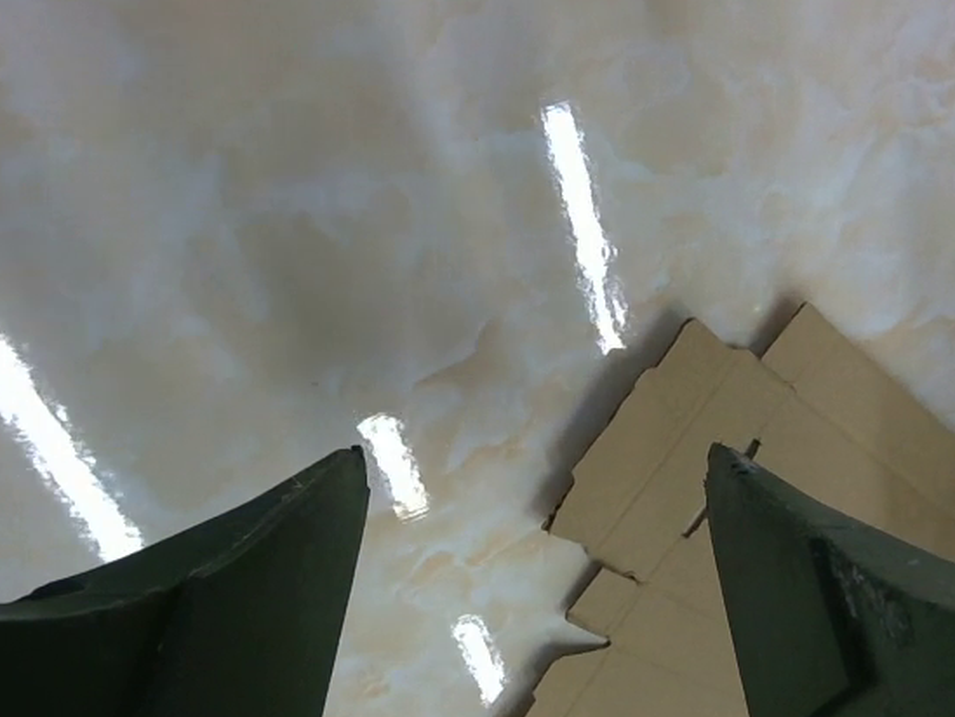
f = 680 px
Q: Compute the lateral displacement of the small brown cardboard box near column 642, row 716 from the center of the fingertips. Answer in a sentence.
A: It comes to 0.042 m to the right.
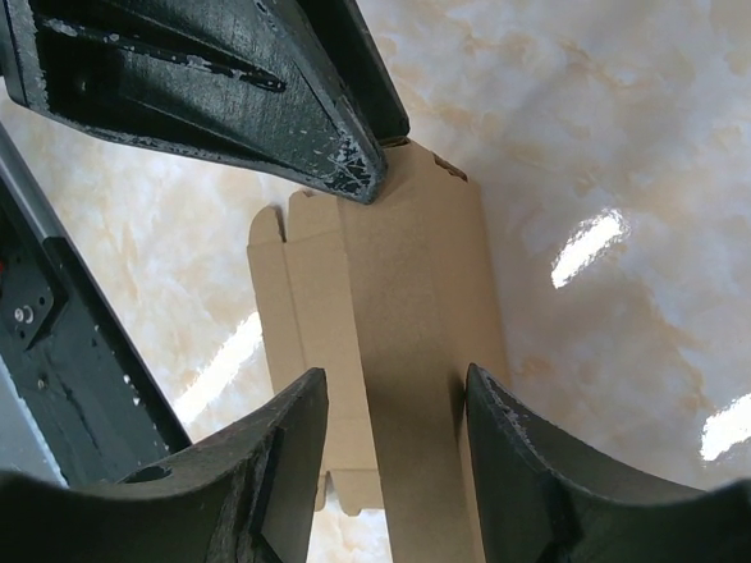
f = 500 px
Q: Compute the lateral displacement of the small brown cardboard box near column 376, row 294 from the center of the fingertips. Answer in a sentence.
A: It comes to 0.005 m to the left.
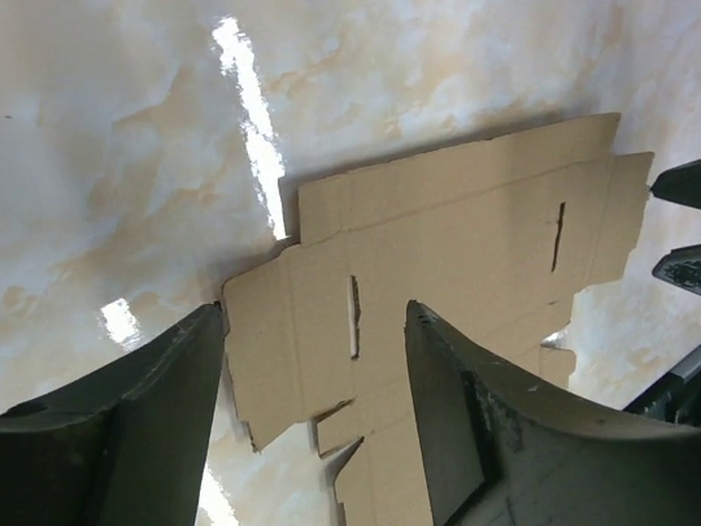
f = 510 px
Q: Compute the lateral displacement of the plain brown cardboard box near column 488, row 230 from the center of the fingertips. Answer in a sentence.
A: It comes to 0.081 m to the right.
